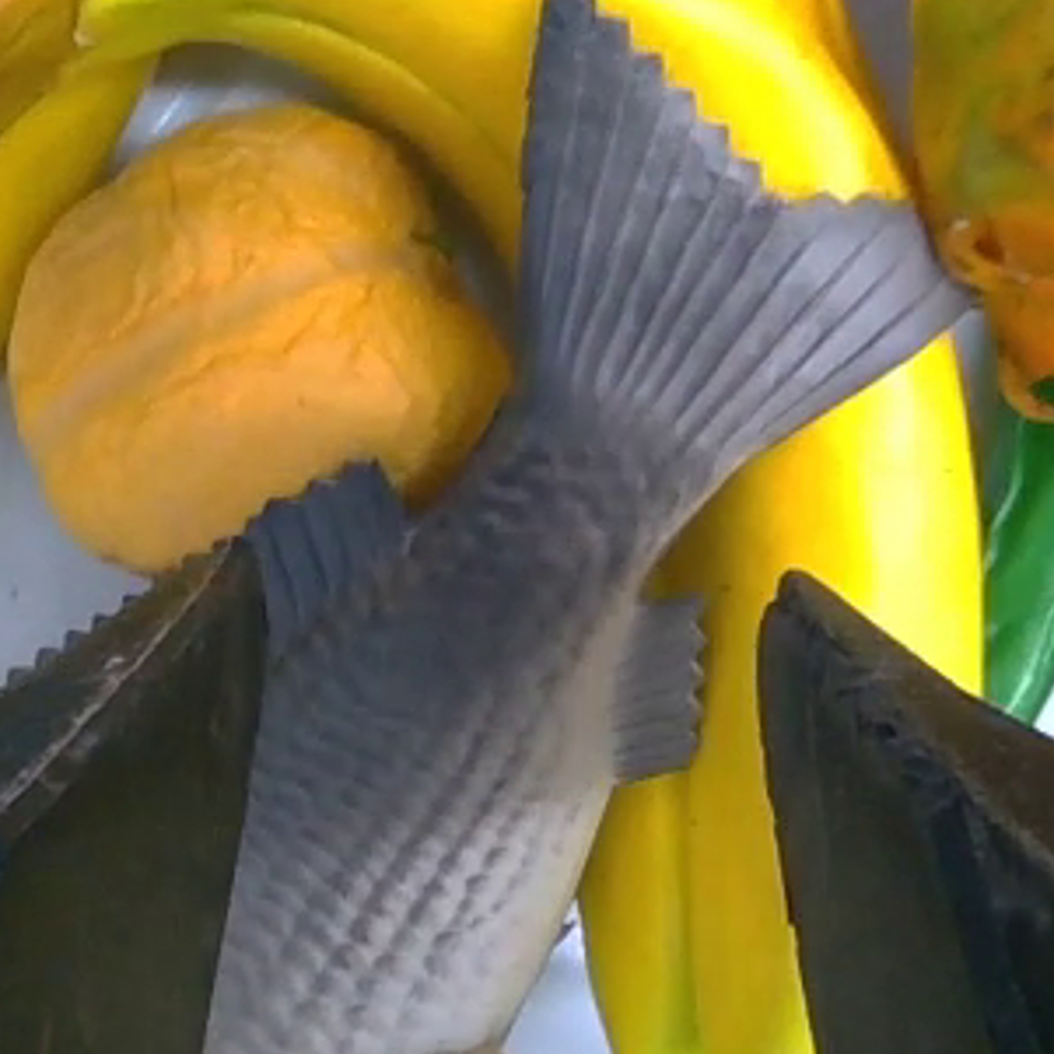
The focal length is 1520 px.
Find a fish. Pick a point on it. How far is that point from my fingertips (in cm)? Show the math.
Where the fingertips would meet: at (502, 601), depth: about 14.9 cm
Fish: at (481, 677), depth: about 15.3 cm
Forward = object depth - fingertip depth = 15.3 - 14.9 = 0.4 cm
Right of the fingertips: about -0.2 cm
Down from the fingertips: about 0.8 cm
Distance = sqrt(forward^2 + right^2 + down^2) = sqrt(0.4^2 + (-0.2)^2 + 0.8^2) = 0.9 cm
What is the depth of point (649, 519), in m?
0.151
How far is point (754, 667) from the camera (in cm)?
16.0
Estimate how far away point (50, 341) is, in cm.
17.3
